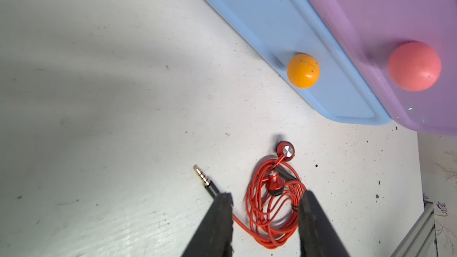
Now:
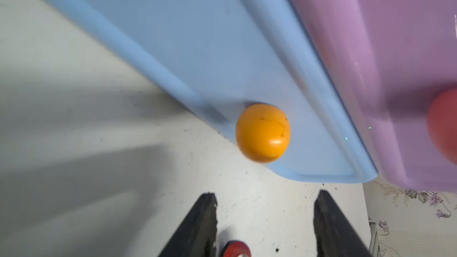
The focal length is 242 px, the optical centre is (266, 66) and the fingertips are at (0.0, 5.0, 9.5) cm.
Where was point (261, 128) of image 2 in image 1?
[300, 66]
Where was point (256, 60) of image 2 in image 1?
[295, 27]
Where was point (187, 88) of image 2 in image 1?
[262, 45]
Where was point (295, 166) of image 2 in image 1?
[331, 106]
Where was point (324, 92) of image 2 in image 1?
[333, 47]
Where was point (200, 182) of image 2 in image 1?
[265, 103]
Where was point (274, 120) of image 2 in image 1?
[308, 62]
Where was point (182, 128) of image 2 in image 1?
[257, 68]
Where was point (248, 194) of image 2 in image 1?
[297, 121]
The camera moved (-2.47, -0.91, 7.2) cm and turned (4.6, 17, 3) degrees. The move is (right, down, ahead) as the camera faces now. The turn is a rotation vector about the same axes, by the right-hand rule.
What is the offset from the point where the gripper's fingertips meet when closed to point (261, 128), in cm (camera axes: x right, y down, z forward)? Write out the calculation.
Match in image 1: (300, 66)
Lens distortion: small, but non-square pixels can throw off triangulation
Estimated depth ≈ 9.6 cm
Right of the camera ≈ -0.2 cm
Down from the camera ≈ 2.3 cm
From the fingertips = (right, down, depth) - fingertips = (-0.2, 2.3, 9.6) - (0.0, 5.0, 9.5) = (-0.2, -2.7, 0.1) cm
Would the fingertips close on that exact spot? no
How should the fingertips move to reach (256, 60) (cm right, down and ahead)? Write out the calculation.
Match in image 1: (295, 27)
Lens distortion: small
Without the rotation = (295, 27) rotated by (-4.6, -17, -3) degrees = (221, 47)
Disparity in x = 221 - 256 = -35 px
Pixels from centre = 221 - 266 = -45 px
Depth = (focal length · move right - pixels from centre · move ahead) / disparity = (242 · (-2.47) - (-45) · 7.2) / (-35) = (-597.74 - (-324)) / (-35) = -273.74 / (-35) = 7.8 cm
Right of the camera = (x - centre x) · depth / focal length = (256 - 266) · 7.8 / 242 = -0.3 cm
Down from the camera = (y - centre y) · depth / focal length = (60 - 66) · 7.8 / 242 = -0.2 cm
From the fingertips = (right, down, depth) - fingertips = (-0.3, -0.2, 7.8) - (0.0, 5.0, 9.5) = (-0.3, -5.2, -1.7) cm
Would the fingertips close on that exact spot? no
